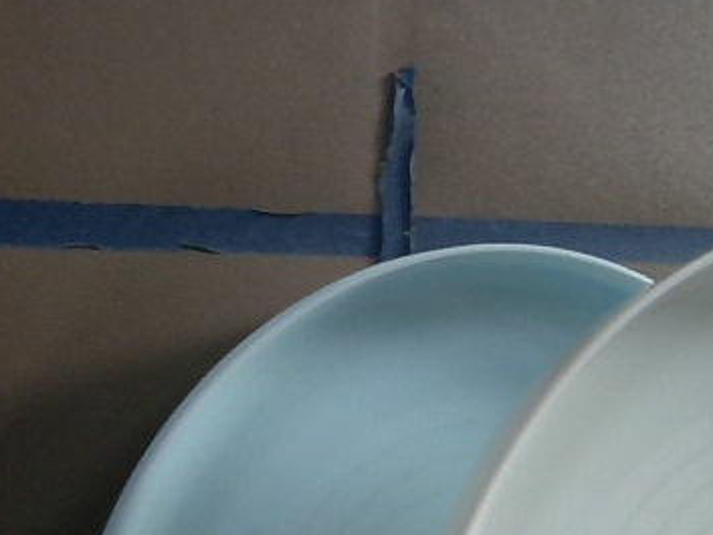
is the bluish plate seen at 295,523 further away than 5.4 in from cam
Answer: Yes.
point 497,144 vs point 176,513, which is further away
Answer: Point 497,144.
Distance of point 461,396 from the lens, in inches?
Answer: 8.3 in.
